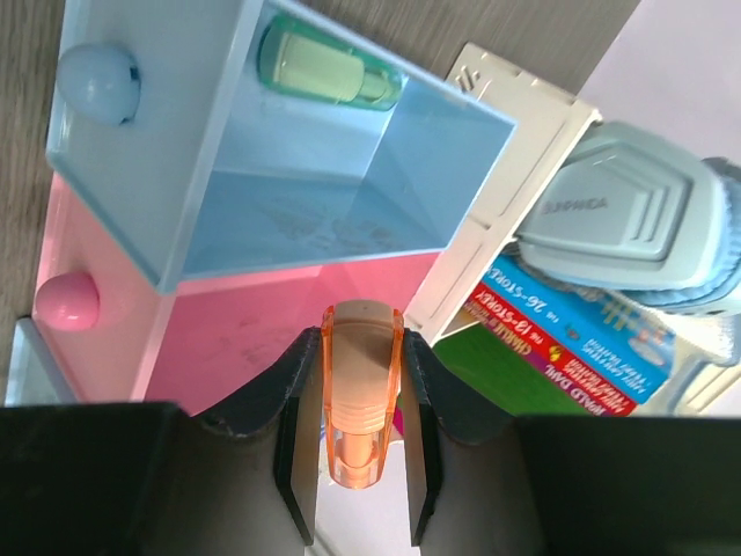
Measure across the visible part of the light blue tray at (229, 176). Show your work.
Real size ≈ 18.8 cm
Edge pixels: (48, 146), (504, 146)
Size in the image = 504 − 48 = 456 px
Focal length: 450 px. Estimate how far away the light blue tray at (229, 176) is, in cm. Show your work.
Depth = focal length × real size ÷ size in the image = 450 × 18.8 ÷ 456 = 18.6 cm
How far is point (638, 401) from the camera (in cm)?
25.8
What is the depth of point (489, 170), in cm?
22.7
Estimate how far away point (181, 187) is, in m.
0.103
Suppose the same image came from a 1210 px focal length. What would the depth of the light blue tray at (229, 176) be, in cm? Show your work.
Depth = focal length × real size ÷ size in the image = 1210 × 18.8 ÷ 456 = 49.9 cm
